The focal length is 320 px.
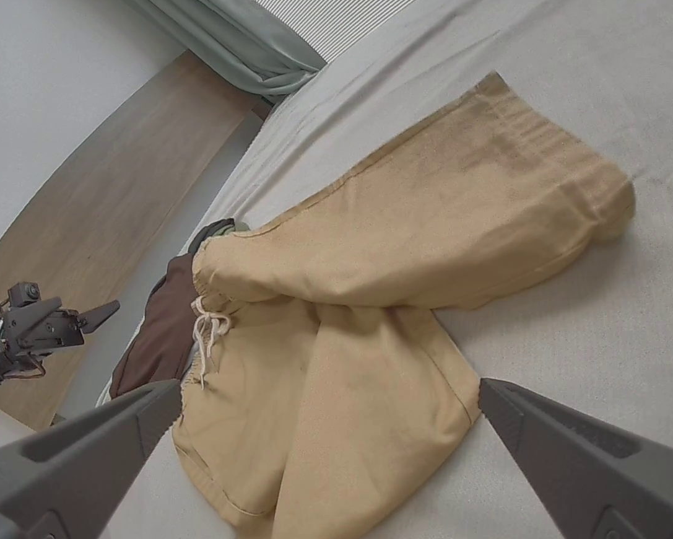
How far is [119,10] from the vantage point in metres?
0.904

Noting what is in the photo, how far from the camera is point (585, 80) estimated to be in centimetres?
17.9

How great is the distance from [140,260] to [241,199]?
0.452 metres

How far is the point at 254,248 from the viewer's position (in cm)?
34.9

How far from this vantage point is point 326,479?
5.90 inches

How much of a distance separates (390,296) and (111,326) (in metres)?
0.957

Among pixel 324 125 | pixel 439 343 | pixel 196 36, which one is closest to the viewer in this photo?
pixel 439 343

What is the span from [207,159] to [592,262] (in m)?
1.202

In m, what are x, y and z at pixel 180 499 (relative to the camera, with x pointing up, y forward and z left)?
(-0.245, 0.282, 0.159)

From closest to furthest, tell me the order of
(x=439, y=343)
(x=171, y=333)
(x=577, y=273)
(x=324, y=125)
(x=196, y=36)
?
1. (x=577, y=273)
2. (x=439, y=343)
3. (x=171, y=333)
4. (x=324, y=125)
5. (x=196, y=36)

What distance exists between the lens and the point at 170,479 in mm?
314

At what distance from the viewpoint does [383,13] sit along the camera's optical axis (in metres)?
0.920

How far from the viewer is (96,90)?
0.858 meters

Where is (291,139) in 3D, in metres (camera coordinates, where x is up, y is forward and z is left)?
(0.310, 0.726, 0.108)

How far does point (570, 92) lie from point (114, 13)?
5.245 feet

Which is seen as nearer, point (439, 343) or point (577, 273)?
point (577, 273)

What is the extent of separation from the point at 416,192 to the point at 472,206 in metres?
0.069

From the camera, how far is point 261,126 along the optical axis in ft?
4.133

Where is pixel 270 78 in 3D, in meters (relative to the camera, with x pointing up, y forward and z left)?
(0.765, 1.137, 0.270)

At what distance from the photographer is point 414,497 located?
0.147 metres

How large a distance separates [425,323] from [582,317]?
0.086m

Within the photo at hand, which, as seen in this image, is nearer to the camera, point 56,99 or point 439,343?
point 439,343

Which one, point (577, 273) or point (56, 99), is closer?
point (577, 273)
